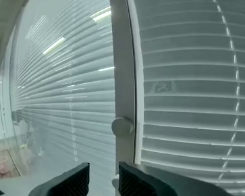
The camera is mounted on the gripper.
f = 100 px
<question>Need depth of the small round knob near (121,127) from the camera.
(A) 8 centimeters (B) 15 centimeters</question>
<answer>B</answer>
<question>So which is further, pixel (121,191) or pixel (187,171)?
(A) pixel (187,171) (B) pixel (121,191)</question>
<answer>A</answer>
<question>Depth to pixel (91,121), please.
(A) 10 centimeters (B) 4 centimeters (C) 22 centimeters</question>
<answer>C</answer>
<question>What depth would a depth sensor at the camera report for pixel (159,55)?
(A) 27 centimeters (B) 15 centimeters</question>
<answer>B</answer>
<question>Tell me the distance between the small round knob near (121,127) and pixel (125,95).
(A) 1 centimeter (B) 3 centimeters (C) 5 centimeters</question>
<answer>C</answer>
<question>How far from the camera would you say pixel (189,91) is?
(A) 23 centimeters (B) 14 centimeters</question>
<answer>B</answer>
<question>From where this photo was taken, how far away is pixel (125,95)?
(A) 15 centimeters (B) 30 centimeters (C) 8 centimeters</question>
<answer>A</answer>
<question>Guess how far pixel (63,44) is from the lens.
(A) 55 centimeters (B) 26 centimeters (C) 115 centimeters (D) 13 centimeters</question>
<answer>B</answer>
